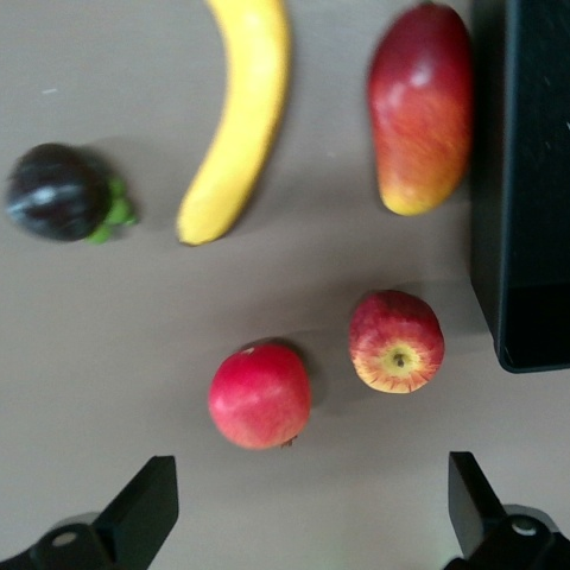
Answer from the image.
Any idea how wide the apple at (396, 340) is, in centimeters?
about 6.5cm
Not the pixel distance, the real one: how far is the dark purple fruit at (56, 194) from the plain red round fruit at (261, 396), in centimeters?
about 18.5cm
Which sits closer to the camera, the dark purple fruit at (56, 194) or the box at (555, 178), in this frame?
the dark purple fruit
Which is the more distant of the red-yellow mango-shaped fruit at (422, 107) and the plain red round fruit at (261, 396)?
the plain red round fruit
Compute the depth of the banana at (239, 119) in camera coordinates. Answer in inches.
about 10.9in
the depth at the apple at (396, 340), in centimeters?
about 31.1cm
